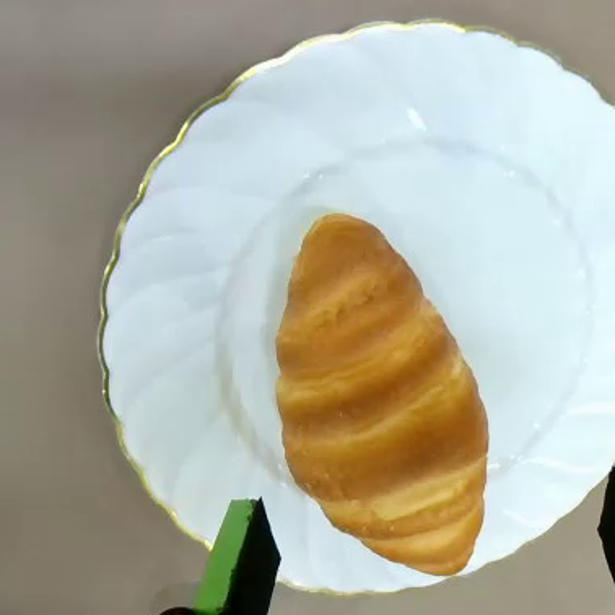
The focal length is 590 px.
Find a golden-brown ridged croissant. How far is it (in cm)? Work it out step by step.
Location: (379, 394)
Endpoints: (277, 394), (479, 394)
Apparent span = 479 - 277 = 202 px
Physical span ≈ 6.6 cm
Distance from the camera = focal length × physical span / apparent span = 590 × 6.6 / 202 = 19.3 cm
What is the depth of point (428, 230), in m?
0.199
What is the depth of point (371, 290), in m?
0.178
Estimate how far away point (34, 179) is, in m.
0.163
